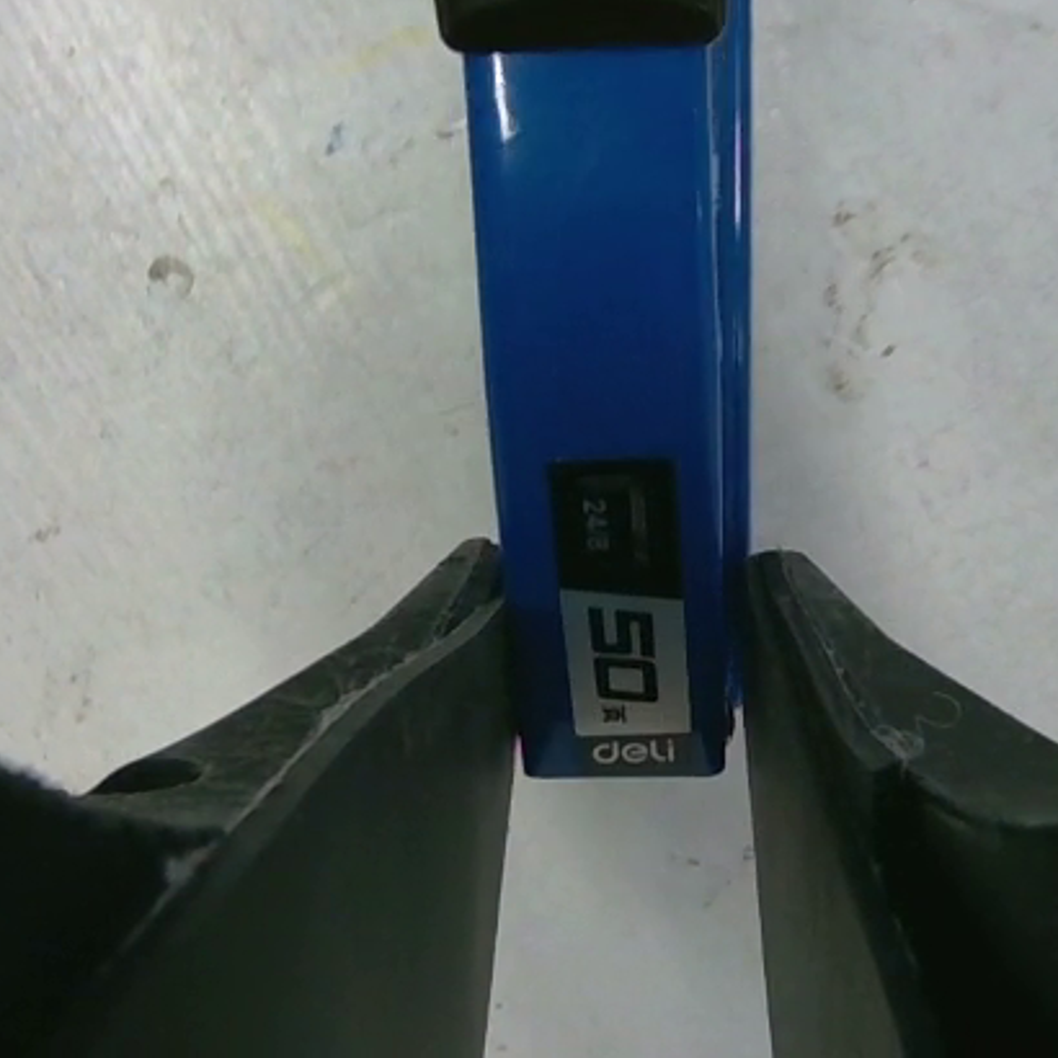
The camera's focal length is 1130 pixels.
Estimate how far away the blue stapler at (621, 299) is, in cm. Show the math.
Actual size ≈ 2.6 cm
Opposite edges: (481, 299), (749, 299)
Apparent size = 749 - 481 = 268 px
Depth = focal length · actual size / apparent size = 1130 · 2.6 / 268 = 11.0 cm
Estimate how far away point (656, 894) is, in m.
0.19
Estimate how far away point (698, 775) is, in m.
0.13
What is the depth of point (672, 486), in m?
0.11
